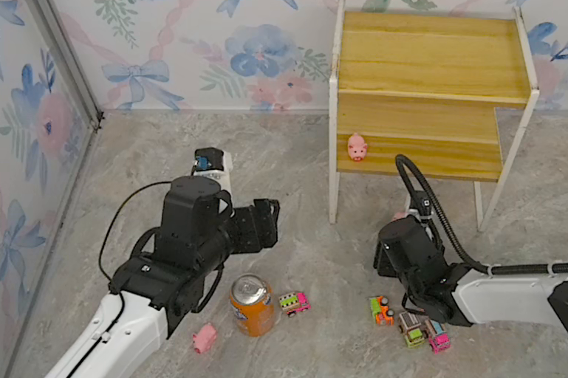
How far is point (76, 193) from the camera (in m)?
1.174
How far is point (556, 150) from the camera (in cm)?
117.2
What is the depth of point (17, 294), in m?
0.979
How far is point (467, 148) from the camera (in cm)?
96.6
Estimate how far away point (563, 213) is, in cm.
107.4
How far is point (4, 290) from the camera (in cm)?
93.7
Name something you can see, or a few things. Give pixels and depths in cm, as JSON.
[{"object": "pink pig toy", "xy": [207, 335], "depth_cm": 89.1}, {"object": "wooden two-tier shelf", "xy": [419, 94], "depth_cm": 79.8}, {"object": "orange soda can", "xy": [251, 303], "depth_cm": 83.4}, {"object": "pink green toy truck", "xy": [296, 302], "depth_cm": 91.8}]
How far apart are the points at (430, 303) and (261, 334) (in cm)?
31.6
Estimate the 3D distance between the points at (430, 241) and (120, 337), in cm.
42.3
